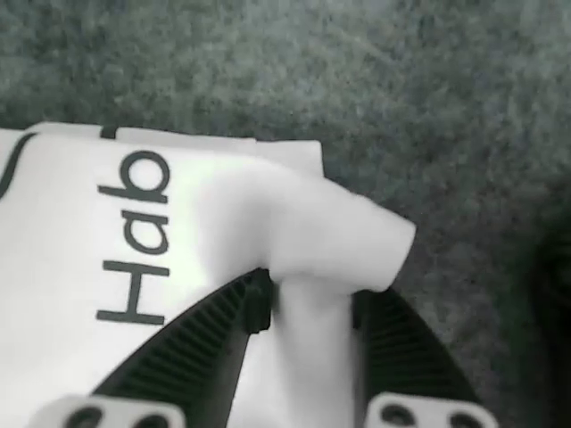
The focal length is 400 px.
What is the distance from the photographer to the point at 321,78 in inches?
4.71

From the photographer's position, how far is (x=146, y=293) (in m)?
0.110

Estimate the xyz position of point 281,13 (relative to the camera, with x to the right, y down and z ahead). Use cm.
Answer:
(-0.4, -5.8, 11.7)

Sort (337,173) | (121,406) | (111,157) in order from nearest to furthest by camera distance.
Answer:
1. (121,406)
2. (111,157)
3. (337,173)

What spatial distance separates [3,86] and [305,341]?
118 millimetres

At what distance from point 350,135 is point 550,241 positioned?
65mm

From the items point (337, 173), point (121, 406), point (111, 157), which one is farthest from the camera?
point (337, 173)

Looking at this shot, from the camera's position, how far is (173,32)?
4.66 inches

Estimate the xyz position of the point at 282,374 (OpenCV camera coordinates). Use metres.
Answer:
(-0.003, 0.047, 0.118)

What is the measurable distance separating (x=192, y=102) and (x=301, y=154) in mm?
37

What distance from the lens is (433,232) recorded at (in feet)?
0.416

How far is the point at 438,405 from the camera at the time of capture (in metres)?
0.073

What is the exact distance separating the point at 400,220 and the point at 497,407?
8.3cm

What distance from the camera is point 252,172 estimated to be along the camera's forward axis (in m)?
0.104

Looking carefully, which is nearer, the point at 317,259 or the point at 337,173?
the point at 317,259

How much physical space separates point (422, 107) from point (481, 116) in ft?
0.058

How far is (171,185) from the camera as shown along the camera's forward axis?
0.105 meters

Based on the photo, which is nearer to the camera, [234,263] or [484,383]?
[234,263]

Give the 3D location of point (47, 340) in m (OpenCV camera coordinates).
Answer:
(-0.068, 0.035, 0.112)

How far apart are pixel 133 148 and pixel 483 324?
0.119 meters

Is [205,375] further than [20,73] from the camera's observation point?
No

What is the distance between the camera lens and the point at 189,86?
0.396ft

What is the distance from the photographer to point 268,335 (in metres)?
0.118
